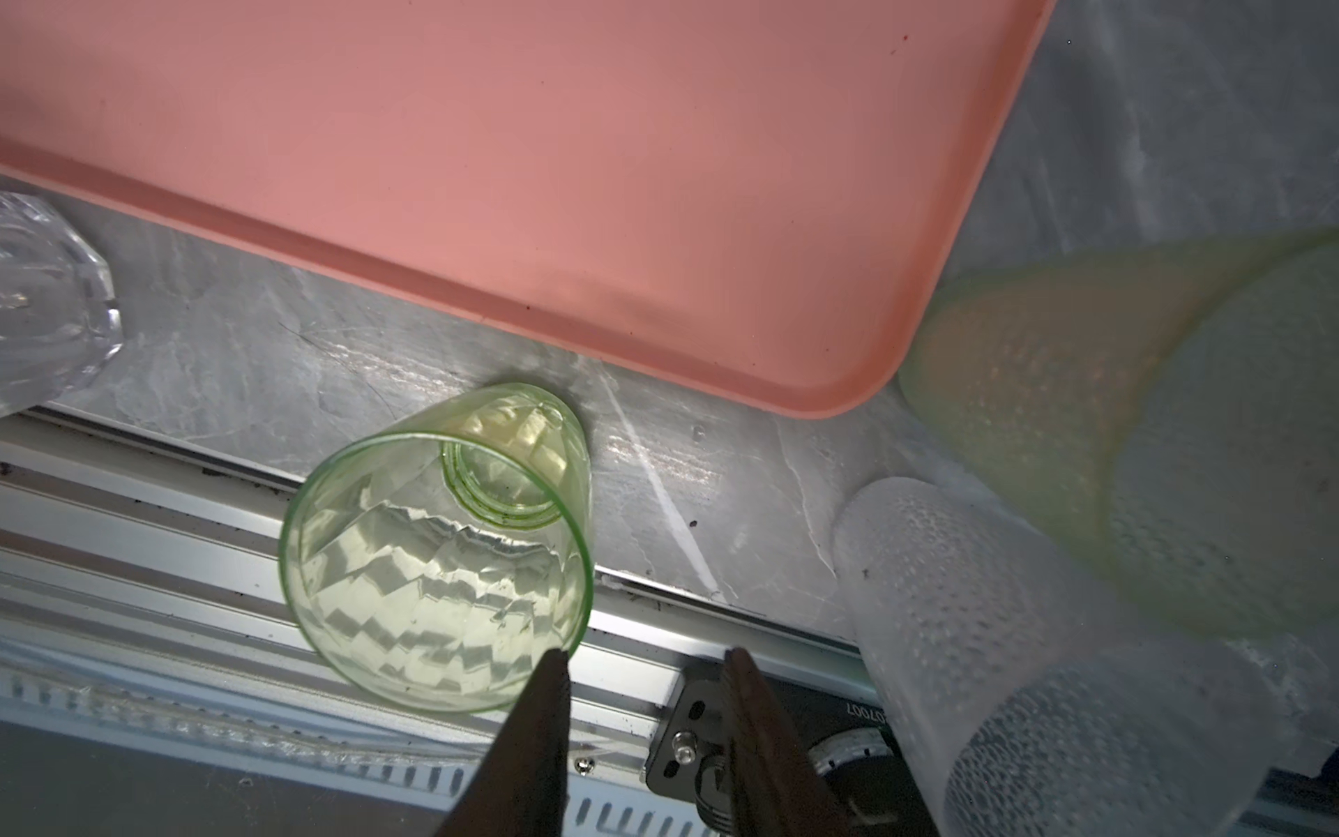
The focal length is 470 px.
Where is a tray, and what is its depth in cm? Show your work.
Pixel: (580, 183)
Edge pixels: (114, 209), (966, 209)
Span in the image = 966 - 114 = 852 px
Actual span ≈ 27.1 cm
Depth = focal length × actual span / span in the image = 470 × 27.1 / 852 = 14.9 cm
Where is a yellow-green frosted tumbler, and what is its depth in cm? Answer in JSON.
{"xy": [1131, 434], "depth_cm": 8.4}
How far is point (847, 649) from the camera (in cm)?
22.3
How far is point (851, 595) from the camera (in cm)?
16.6
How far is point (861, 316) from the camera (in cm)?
17.4
